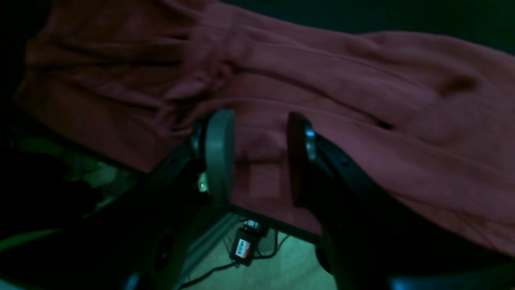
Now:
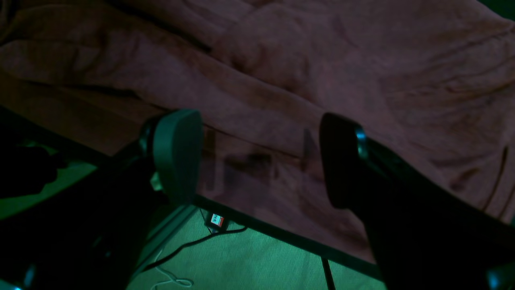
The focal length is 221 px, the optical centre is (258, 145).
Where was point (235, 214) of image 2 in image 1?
[273, 220]
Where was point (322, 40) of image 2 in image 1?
[341, 73]
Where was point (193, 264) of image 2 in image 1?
out of view
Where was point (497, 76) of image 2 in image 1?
[492, 92]
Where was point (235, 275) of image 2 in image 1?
out of view
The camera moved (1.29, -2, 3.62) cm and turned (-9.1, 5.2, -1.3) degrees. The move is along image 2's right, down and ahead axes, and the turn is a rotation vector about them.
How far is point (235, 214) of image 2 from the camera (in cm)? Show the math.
Match in image 1: (273, 220)
Lens distortion: small
Corrected for the turn = (273, 220) rotated by (9.1, -5.2, 1.3) degrees = (251, 183)
Shift in y = 183 − 214 = -31 px
Pixels from centre = 183 − 145 = 38 px
Depth = (focal length × move down − pixels from centre × move ahead) / shift = (221 × (-2) − 38 × 3.62) / (-31) = (-442 − 137.56) / (-31) = -579.56 / (-31) = 18.7 cm
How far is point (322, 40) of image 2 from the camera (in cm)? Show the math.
Match in image 1: (341, 73)
Lens distortion: small
Corrected for the turn = (341, 73) rotated by (9.1, -5.2, 1.3) degrees = (325, 36)
Shift in y = 36 − 40 = -4 px, too small to triangulate
Depth by eye ≈ 14.9 cm
